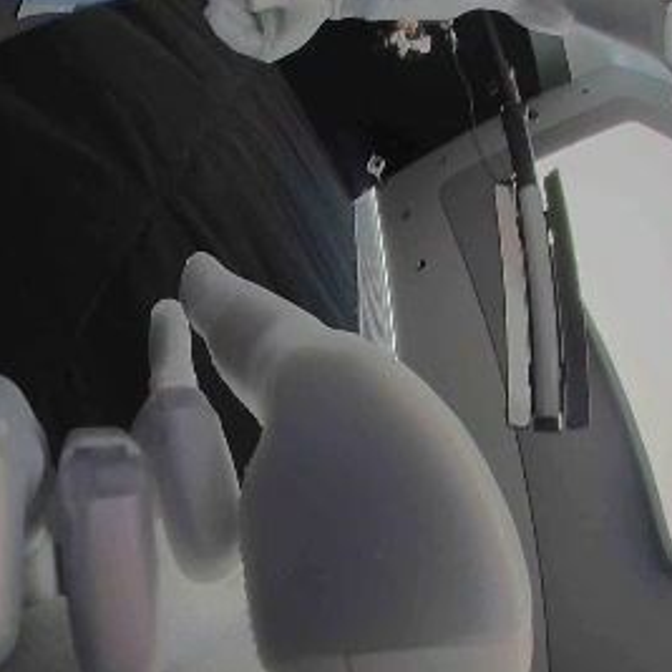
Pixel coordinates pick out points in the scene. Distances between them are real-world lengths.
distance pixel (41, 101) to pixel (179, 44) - 0.9 m.
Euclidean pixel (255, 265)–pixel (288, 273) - 0.3 m.
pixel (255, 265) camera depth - 1.3 m.
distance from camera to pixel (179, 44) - 1.2 m.
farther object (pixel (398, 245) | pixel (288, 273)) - Pixel (398, 245).
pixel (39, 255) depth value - 0.5 m.
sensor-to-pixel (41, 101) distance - 0.6 m.
